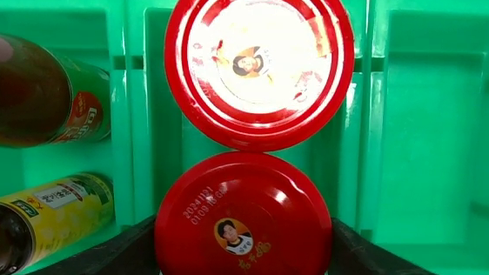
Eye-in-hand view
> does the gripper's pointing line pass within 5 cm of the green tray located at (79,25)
no
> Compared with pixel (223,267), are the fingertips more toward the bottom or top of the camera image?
top
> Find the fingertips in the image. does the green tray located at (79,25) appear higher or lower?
higher
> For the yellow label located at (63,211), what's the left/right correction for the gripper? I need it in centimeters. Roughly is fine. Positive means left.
10
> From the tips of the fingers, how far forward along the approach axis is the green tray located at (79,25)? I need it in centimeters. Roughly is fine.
10
